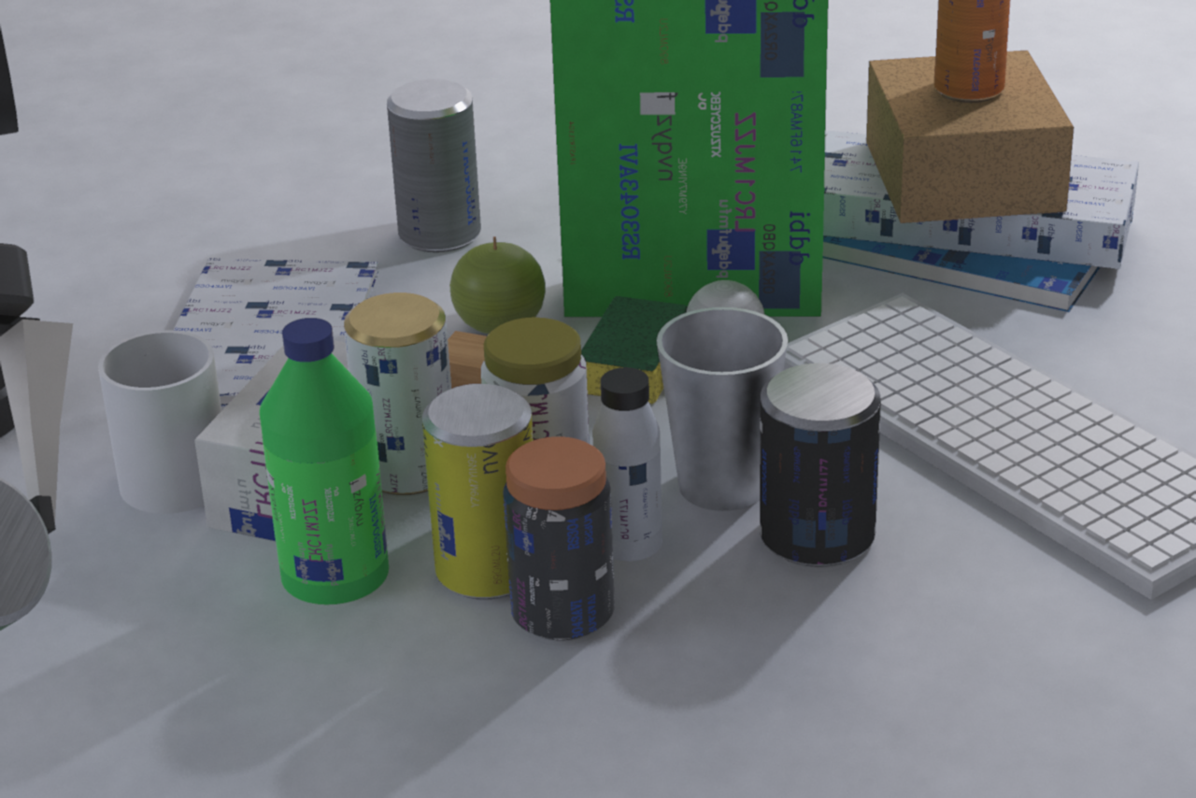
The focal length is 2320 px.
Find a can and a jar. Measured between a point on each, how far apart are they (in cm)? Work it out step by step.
Can: pixel (399, 377), depth ≈ 148.6 cm
Jar: pixel (559, 538), depth ≈ 135.7 cm
Gap across the image ≈ 14.1 cm
Depth gap = 148.6 - 135.7 = 12.9 cm
Distance = sqrt(gap across the image^2 + depth gap^2) = sqrt(14.1^2 + 12.9^2) = 19.1 cm
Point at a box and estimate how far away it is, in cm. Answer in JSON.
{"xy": [968, 143], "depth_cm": 169.4}
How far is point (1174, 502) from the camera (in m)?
1.478
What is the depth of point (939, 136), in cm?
168.9
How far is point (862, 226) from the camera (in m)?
1.777
